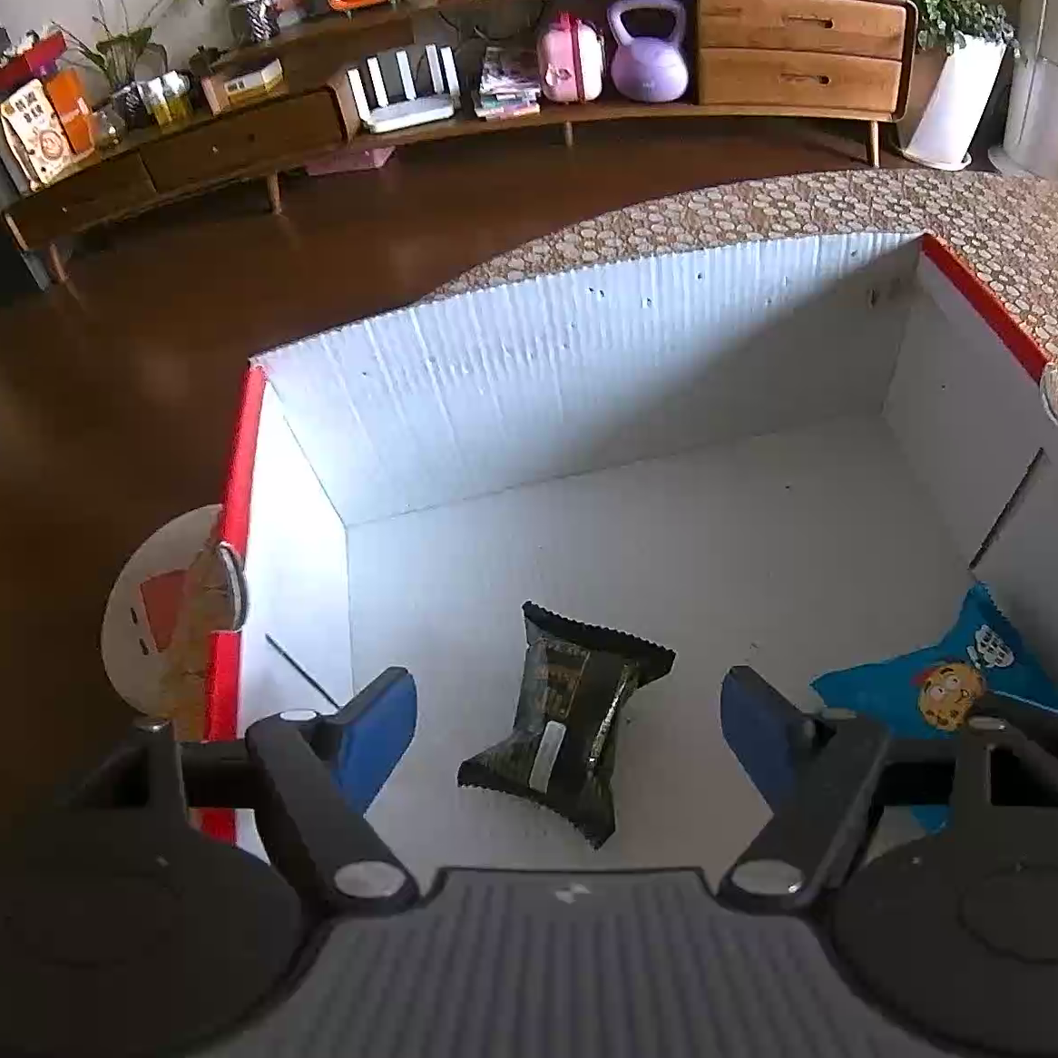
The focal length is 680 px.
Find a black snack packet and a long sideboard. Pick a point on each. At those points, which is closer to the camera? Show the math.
Black snack packet: at (567, 720), depth ≈ 21.9 cm
Long sideboard: at (801, 46), depth ≈ 120.9 cm
Compare the depths: 21.9 < 120.9
Closer: black snack packet
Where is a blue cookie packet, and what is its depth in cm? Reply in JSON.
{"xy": [950, 685], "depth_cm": 20.1}
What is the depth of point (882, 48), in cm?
117.7
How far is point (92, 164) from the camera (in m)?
1.335
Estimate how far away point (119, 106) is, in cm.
136.4
